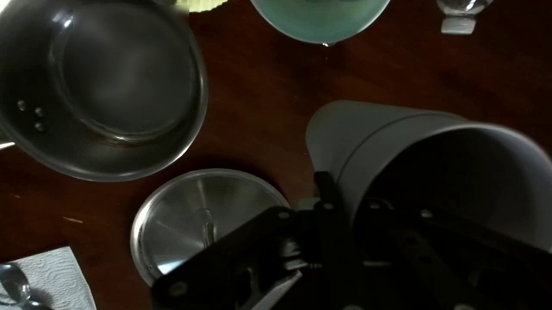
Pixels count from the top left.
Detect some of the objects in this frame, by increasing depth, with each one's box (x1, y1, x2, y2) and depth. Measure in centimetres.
- stainless steel pot: [0, 0, 207, 182]; 29.9 cm
- metal spoon: [0, 263, 52, 310]; 34.9 cm
- metal pot lid: [131, 169, 290, 285]; 36.0 cm
- white paper napkin: [14, 246, 96, 310]; 36.3 cm

